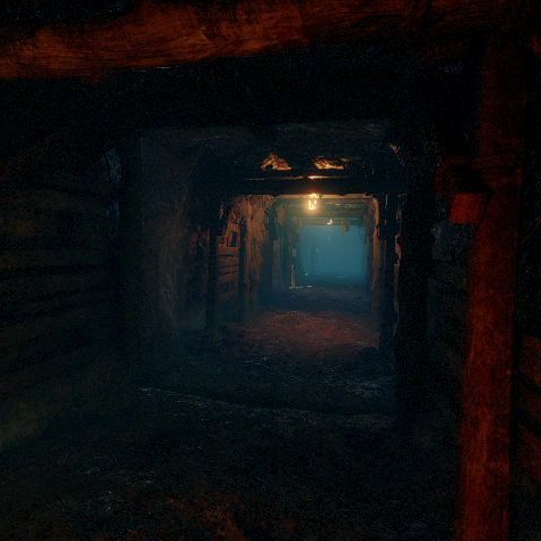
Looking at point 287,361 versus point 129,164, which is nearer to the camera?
point 129,164

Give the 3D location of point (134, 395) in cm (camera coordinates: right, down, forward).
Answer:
(-209, 192, 563)

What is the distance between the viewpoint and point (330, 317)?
12844 millimetres

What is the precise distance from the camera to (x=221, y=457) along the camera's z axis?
4.26 meters

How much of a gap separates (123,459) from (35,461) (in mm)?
948

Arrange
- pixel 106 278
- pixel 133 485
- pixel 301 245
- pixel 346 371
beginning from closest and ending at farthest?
pixel 133 485 < pixel 106 278 < pixel 346 371 < pixel 301 245

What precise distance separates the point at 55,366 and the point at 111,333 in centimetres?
112

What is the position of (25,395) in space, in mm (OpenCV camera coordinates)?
(-3058, 1552, 4531)

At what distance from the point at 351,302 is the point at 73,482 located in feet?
43.7

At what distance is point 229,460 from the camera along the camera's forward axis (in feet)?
13.9

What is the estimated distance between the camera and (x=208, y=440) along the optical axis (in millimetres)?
4631

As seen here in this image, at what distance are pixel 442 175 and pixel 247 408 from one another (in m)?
4.63

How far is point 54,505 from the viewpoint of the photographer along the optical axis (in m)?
3.34

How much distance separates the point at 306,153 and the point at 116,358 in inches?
215

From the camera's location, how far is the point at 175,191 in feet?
24.8

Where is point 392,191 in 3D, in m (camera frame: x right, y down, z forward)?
(2.57, -1.68, 7.74)

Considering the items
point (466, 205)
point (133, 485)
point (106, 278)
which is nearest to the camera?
point (466, 205)

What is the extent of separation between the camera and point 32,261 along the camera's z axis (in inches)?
159

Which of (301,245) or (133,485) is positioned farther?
(301,245)

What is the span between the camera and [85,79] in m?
2.49

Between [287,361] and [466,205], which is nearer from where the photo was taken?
[466,205]

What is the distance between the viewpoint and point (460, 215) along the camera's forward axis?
6.63 ft

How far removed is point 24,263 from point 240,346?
218 inches
